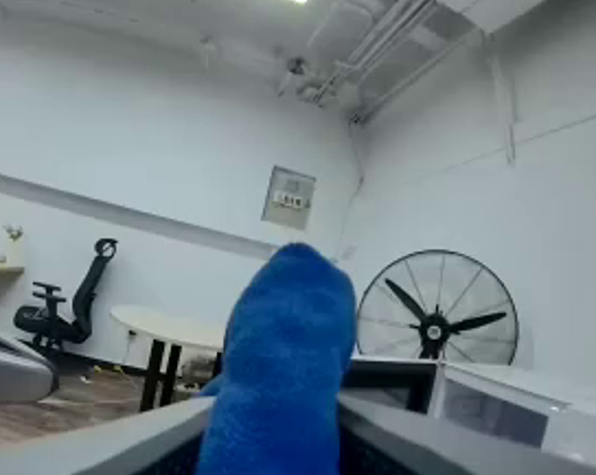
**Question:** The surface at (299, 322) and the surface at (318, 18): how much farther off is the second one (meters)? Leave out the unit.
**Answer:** 2.28

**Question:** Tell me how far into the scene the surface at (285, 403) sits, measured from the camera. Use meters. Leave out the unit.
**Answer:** 0.08

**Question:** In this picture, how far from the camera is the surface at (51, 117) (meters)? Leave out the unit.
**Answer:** 2.37

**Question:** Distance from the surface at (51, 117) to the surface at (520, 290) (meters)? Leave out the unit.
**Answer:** 3.62

